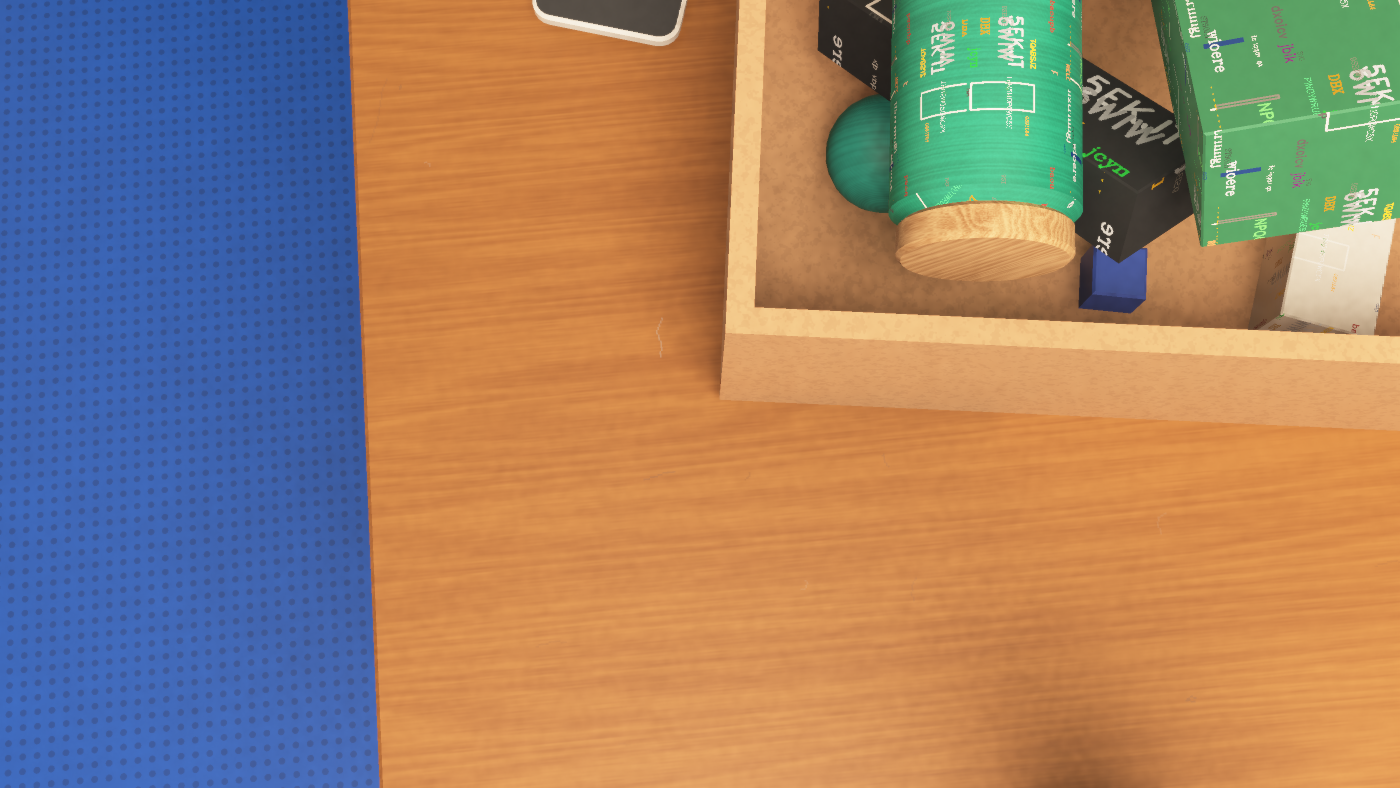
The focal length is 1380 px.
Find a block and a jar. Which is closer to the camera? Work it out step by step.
Block: pixel (1112, 281), depth ≈ 65.7 cm
Jar: pixel (986, 136), depth ≈ 53.4 cm
Compare the depths: 53.4 < 65.7
Answer: jar
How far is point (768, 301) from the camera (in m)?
0.681
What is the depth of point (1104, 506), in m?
0.662
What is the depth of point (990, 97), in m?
0.537
